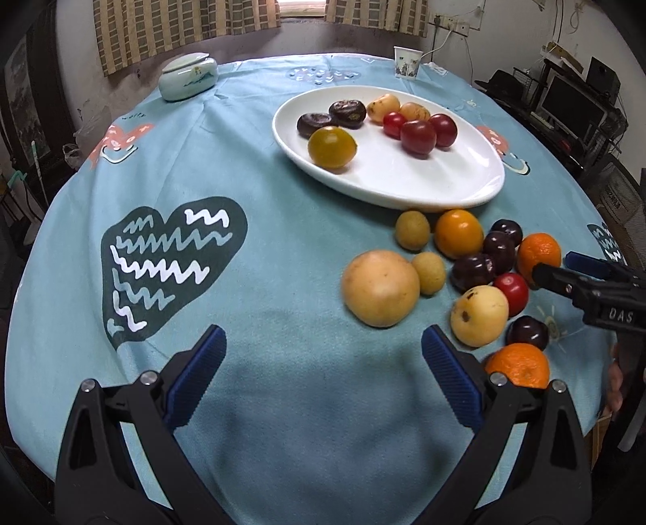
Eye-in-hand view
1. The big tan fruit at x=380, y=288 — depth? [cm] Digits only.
12.7
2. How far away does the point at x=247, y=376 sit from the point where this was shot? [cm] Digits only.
12.2
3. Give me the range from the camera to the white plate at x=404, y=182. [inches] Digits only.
8.4
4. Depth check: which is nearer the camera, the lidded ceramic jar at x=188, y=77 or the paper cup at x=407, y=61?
lidded ceramic jar
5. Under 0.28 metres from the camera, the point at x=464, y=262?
Yes
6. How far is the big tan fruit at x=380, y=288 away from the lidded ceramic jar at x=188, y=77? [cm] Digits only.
51.5
